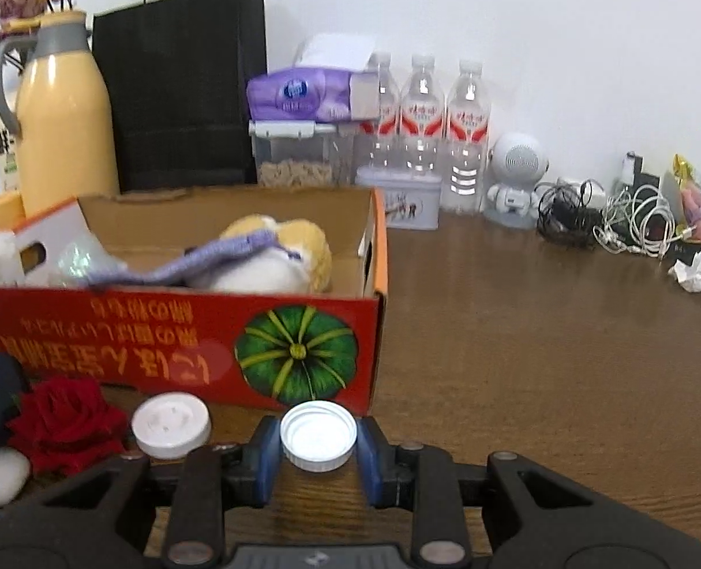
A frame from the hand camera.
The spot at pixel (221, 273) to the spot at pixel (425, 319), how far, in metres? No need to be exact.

0.15 metres.

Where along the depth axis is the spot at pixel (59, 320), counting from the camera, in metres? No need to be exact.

0.20 metres.

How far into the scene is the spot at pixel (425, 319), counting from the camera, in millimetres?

320 millimetres.

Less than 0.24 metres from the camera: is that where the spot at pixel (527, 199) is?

No.

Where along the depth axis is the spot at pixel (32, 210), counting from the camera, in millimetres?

433 millimetres.

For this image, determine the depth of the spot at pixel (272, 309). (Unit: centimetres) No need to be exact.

19 centimetres.

